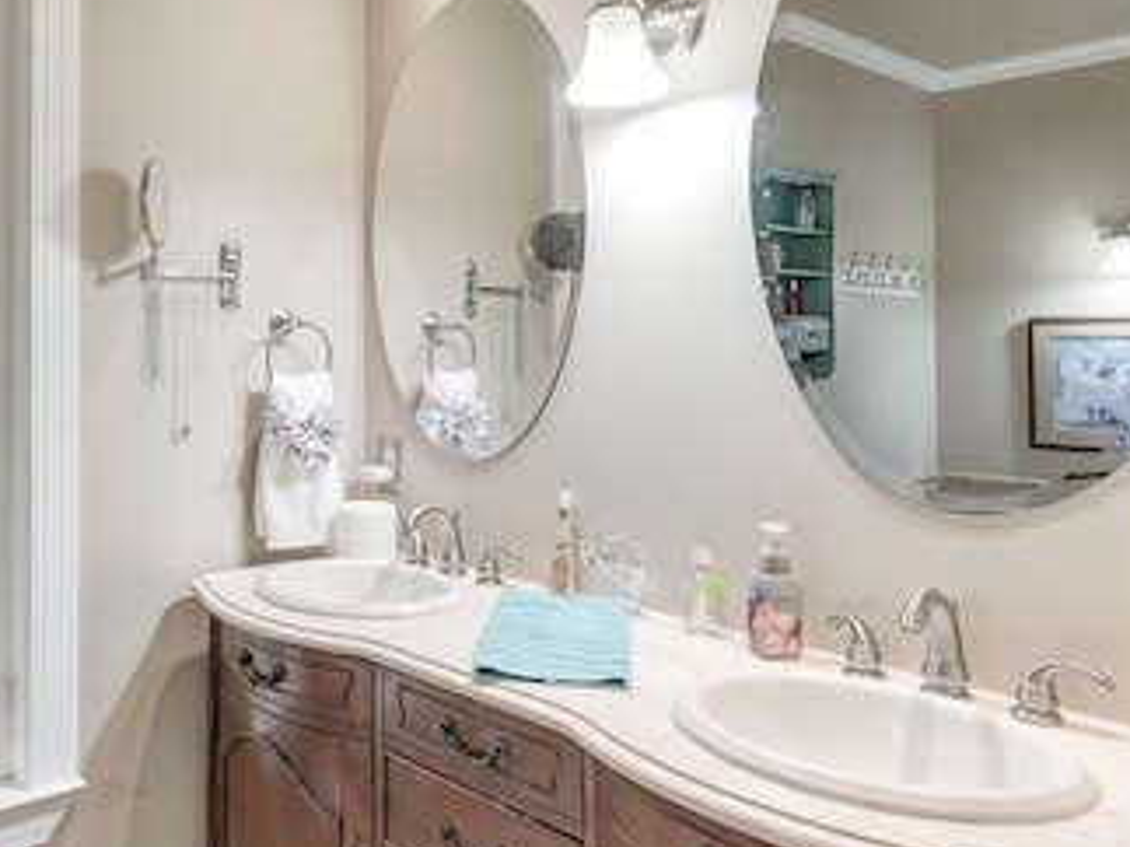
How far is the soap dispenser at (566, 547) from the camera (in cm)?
190.0
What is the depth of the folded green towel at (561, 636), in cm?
155.3
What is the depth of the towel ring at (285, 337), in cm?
230.5
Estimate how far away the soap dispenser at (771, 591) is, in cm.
152.1
